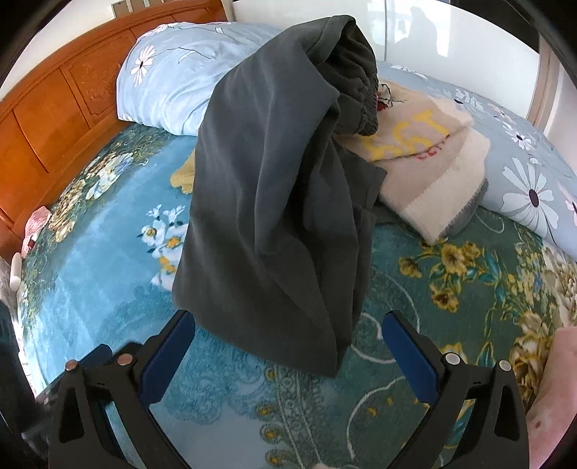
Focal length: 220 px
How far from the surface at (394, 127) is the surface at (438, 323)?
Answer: 258 mm
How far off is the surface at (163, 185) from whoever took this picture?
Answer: 361 mm
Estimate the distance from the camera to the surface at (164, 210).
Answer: 323 mm
